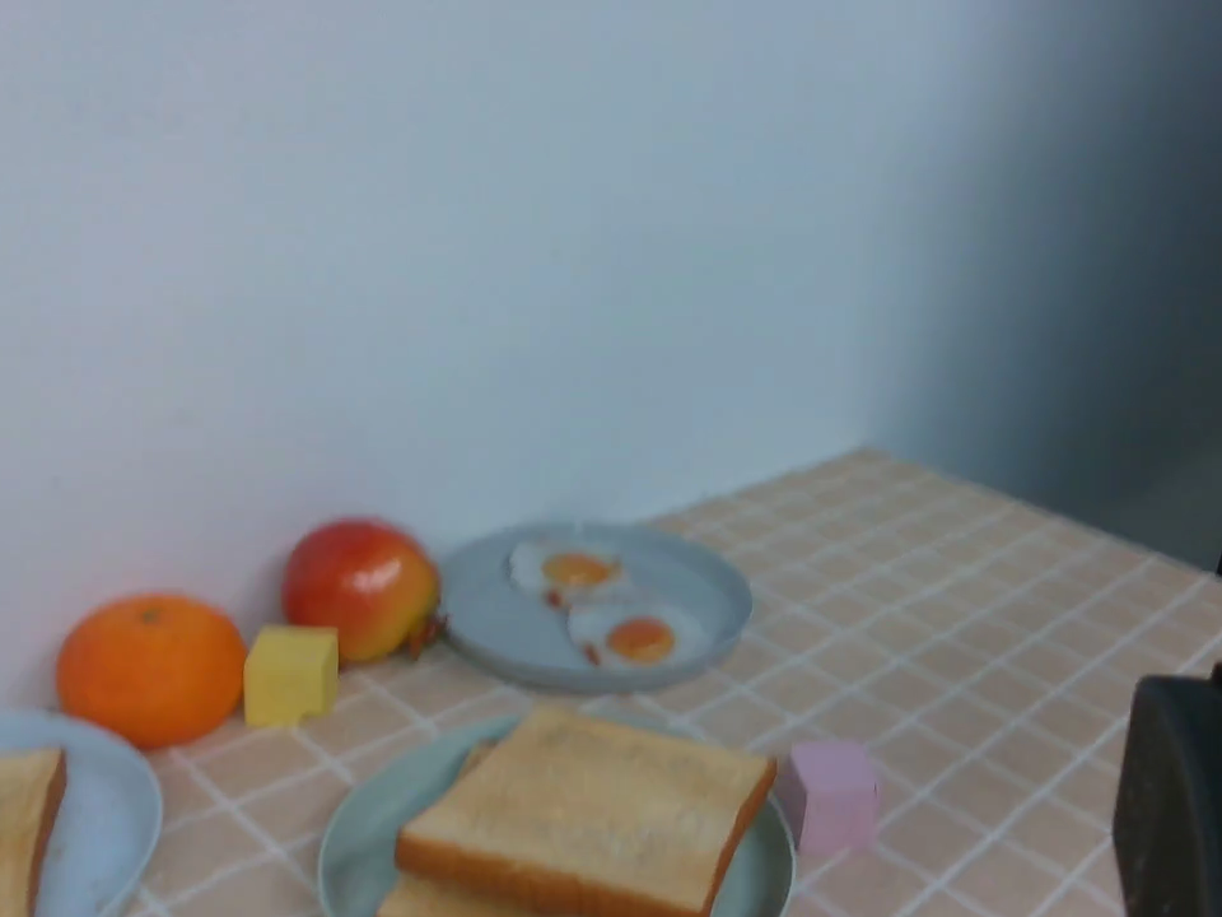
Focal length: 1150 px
(1) If you guide a person sharing the camera's view toward the pink cube near (824, 778) by clock directions, with 12 straight ahead, is it closer to 3 o'clock or 9 o'clock?
Solution: 3 o'clock
(2) For an observer opposite the camera and looking at it, does the yellow cube near (292, 664) appear to the left of the pink cube near (824, 778)?
Solution: no
(3) Could the gripper sweep through the whole right half of the photo and hit the yellow cube near (292, 664)?
Solution: no
